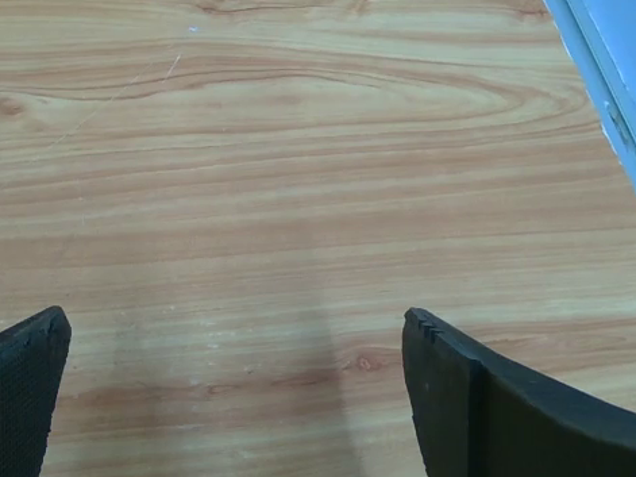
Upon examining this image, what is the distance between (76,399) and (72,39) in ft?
0.467

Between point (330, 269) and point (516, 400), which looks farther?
point (330, 269)

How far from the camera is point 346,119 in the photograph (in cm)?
24.6

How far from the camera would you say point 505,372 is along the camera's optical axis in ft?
0.343

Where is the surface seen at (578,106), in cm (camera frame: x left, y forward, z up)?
(-12.2, 28.8, 6.2)

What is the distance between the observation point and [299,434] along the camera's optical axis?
0.611 ft

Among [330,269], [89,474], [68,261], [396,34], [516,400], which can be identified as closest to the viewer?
[516,400]

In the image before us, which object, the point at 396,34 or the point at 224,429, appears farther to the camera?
the point at 396,34

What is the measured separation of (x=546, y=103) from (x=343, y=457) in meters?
0.190

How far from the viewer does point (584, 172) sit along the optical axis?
270 mm

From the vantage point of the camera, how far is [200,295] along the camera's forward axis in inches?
7.72

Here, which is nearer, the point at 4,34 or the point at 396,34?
the point at 4,34

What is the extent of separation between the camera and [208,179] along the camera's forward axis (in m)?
0.216

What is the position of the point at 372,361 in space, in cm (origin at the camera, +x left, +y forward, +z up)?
(-1.8, 20.4, -4.3)

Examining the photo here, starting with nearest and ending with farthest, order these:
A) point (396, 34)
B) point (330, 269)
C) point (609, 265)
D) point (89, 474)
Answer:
point (89, 474) → point (330, 269) → point (609, 265) → point (396, 34)

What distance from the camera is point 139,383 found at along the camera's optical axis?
0.178 metres

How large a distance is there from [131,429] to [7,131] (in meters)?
0.116

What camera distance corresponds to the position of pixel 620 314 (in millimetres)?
242

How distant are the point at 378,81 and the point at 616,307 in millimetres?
134

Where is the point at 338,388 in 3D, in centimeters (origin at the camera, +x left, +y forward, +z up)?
(-0.6, 19.6, -5.0)

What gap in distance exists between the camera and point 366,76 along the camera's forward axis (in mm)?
259

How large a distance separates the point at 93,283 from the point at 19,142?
6.1 cm
